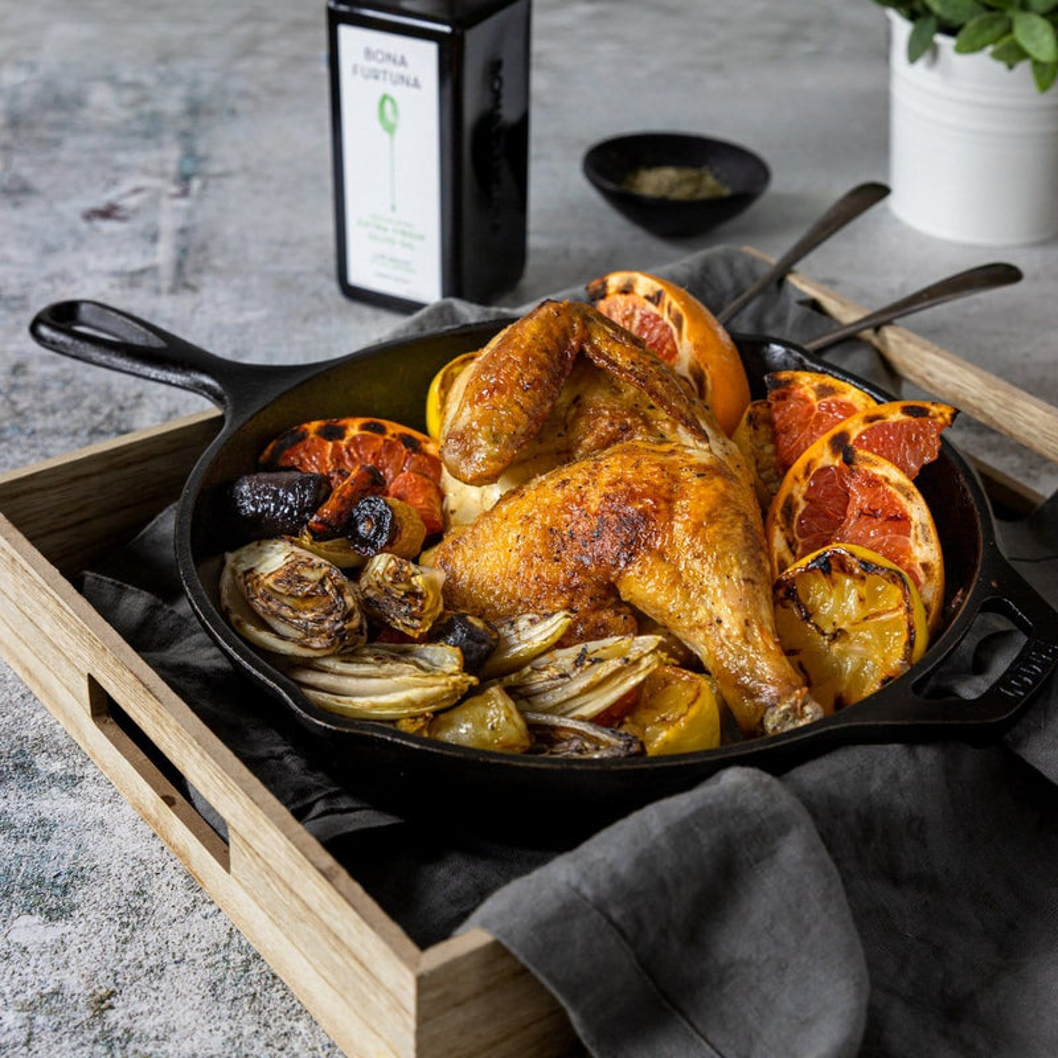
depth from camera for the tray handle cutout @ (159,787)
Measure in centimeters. 73.0 cm
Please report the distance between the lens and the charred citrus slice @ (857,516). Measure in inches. 30.3 in
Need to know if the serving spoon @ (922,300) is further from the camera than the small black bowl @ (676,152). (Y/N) N
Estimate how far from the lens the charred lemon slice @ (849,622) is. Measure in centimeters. 72.3 cm
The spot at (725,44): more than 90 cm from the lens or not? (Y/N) Y
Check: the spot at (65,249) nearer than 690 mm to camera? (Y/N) N
